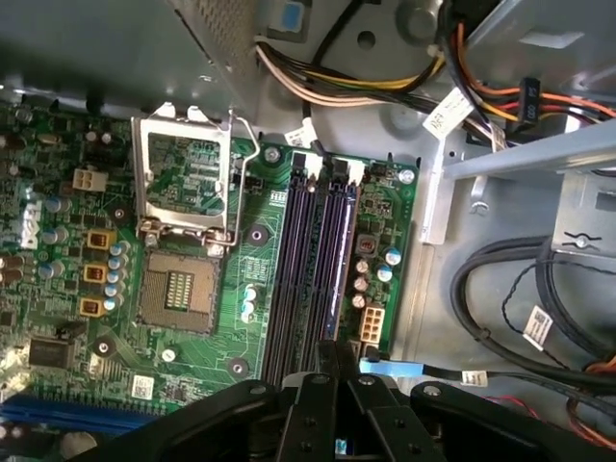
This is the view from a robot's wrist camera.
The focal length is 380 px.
> Can you tell how far pixel 414,24 is from the camera? Give it in meters. Tell me briefly.
Estimated at 0.207 metres.
> Is it the case that pixel 523,154 lies farther from the camera than the green board at pixel 249,290? Yes or no?
no
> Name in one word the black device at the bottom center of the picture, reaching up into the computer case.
Gripper
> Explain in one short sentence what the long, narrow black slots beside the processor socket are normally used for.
They are used to hold a computer's memory modules.
> Is it the case that pixel 112,56 lies farther from the camera than pixel 113,197? Yes or no?
no
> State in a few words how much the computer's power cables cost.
Can't tell from the photo.
